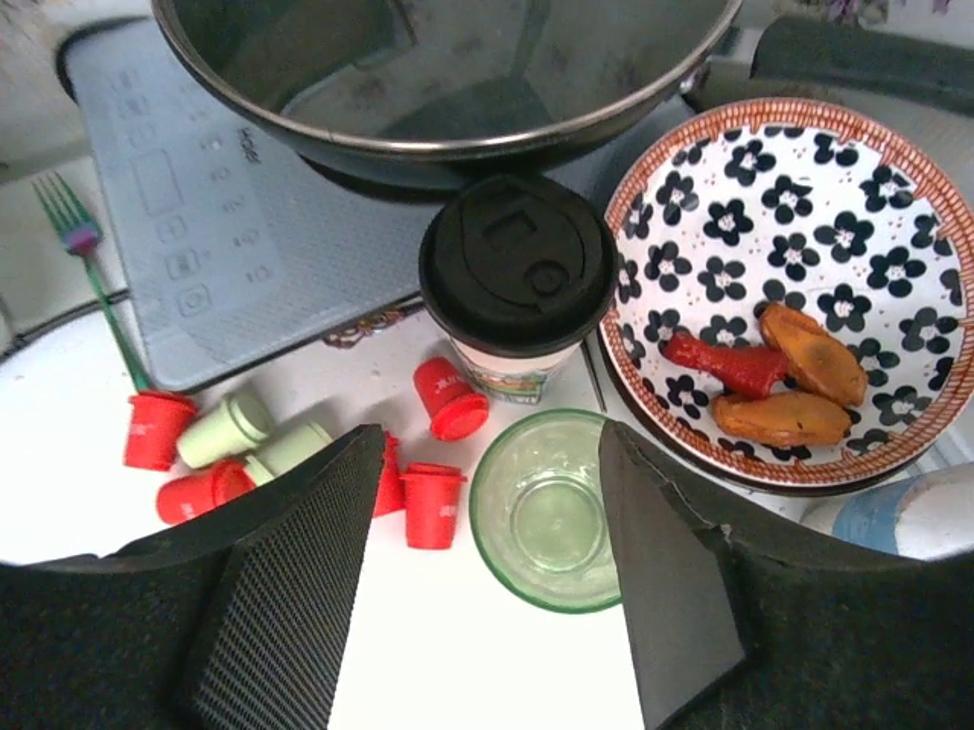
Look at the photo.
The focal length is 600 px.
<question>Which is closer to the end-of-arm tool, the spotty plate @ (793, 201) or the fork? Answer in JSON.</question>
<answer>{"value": "spotty plate"}</answer>
